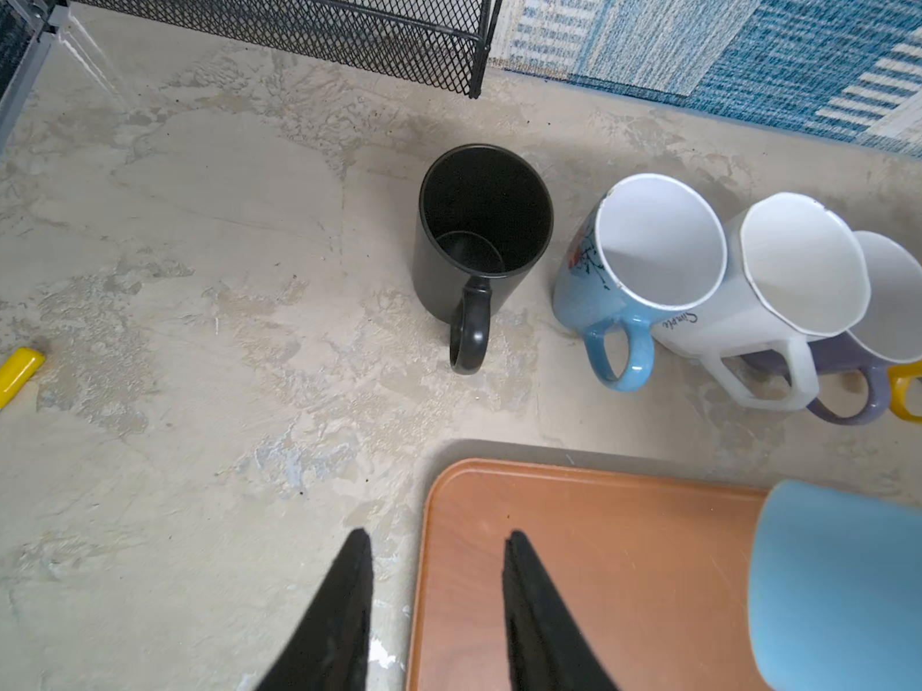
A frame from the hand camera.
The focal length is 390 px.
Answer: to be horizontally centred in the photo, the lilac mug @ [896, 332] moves left.
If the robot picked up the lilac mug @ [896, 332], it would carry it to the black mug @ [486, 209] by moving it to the left in the frame.
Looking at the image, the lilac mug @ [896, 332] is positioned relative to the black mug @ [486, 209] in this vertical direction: down.
